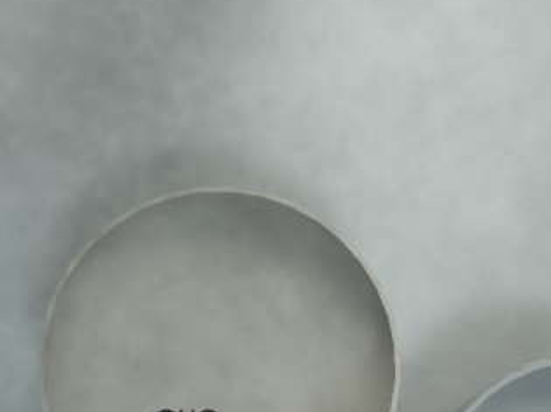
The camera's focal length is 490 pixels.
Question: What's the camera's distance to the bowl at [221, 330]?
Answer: Approximately 0.304 metres

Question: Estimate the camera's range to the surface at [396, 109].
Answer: Approximately 0.335 metres

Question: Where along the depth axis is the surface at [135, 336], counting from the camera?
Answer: Approximately 0.297 metres

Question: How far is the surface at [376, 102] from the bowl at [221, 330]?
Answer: Approximately 0.178 metres

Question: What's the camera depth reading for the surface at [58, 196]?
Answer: Approximately 0.306 metres

